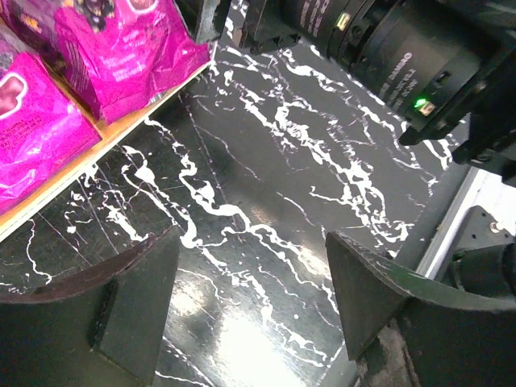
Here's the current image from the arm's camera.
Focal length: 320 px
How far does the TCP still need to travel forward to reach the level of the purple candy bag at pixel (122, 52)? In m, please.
Approximately 0.174 meters.
